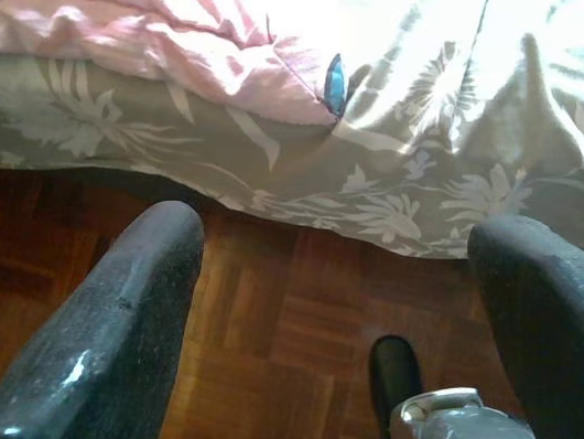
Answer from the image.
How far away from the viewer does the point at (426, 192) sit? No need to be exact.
It's 0.37 m away.

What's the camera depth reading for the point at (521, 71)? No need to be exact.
Roughly 0.28 m from the viewpoint.

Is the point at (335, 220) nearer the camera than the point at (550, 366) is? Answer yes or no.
no

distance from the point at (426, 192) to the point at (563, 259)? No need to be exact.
About 0.30 m apart.

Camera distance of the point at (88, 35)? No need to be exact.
About 0.31 m from the camera.

